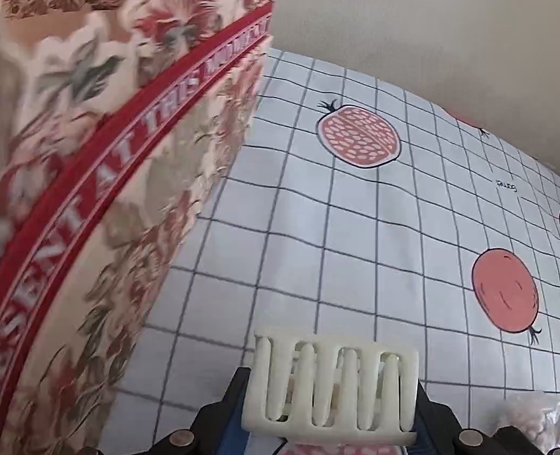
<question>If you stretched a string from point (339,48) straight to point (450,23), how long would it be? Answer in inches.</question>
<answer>4.6</answer>
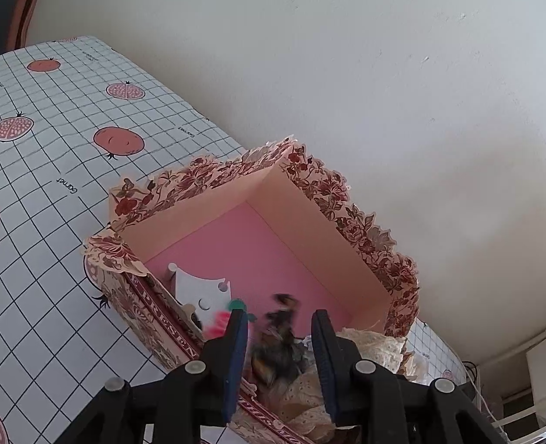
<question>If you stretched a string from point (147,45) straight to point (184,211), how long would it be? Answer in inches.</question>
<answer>18.6</answer>
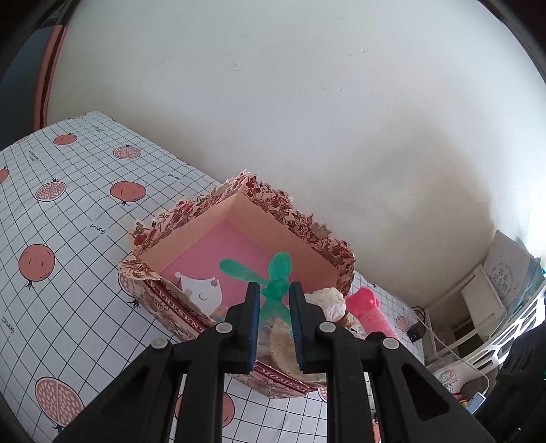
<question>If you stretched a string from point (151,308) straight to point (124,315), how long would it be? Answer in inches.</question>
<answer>1.6</answer>
